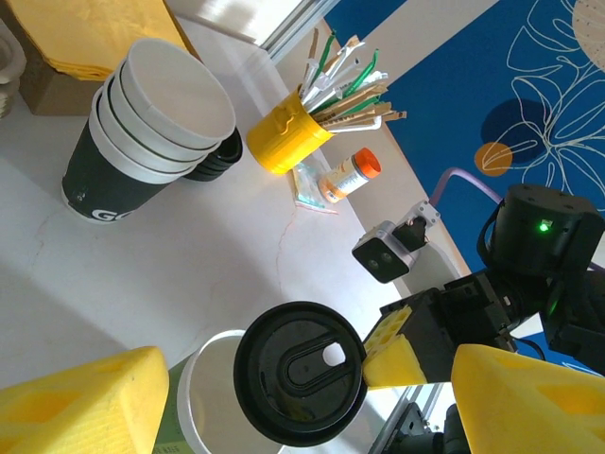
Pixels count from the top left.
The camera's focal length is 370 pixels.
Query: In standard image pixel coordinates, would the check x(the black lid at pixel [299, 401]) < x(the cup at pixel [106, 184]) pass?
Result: no
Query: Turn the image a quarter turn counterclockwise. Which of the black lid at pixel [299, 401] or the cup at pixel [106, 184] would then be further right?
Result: the black lid
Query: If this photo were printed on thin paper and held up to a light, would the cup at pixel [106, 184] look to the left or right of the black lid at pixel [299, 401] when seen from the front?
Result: left
